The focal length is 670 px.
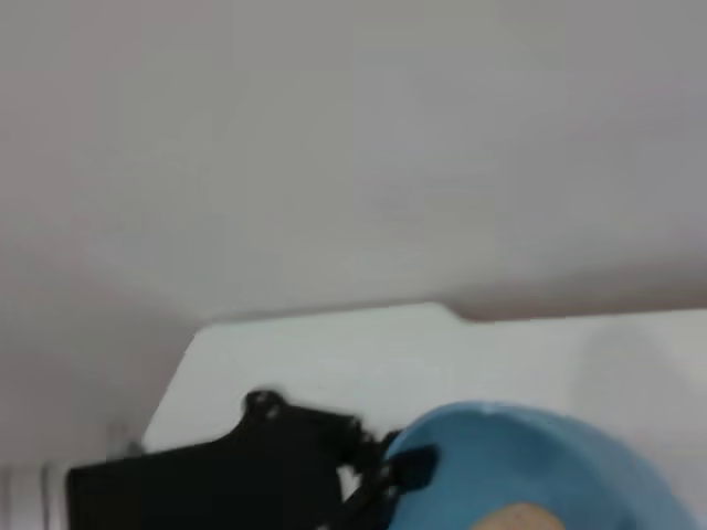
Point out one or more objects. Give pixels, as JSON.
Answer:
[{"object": "pastry", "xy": [515, 517]}, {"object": "bowl", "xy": [530, 453]}]

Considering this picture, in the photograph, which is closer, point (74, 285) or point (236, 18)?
point (236, 18)

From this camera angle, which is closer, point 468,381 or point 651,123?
point 651,123

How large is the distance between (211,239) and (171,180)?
7.8 centimetres

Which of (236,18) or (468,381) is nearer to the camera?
(236,18)

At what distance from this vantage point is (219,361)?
720mm

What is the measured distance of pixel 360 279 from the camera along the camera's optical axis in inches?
22.92

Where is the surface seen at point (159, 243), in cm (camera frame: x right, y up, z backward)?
(-18.7, 2.1, -62.3)

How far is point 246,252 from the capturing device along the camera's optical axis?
1.950 ft

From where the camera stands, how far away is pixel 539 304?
531mm

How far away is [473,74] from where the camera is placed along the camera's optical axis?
13.97 inches

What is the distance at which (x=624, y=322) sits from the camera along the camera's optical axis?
0.449 metres

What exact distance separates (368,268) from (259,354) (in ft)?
0.609

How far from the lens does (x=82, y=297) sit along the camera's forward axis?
2.544ft

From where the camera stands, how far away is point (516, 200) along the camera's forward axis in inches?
17.08

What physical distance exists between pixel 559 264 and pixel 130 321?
0.527m

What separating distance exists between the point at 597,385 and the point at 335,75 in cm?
25.6

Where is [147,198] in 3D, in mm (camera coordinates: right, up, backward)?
(-179, 57, -563)
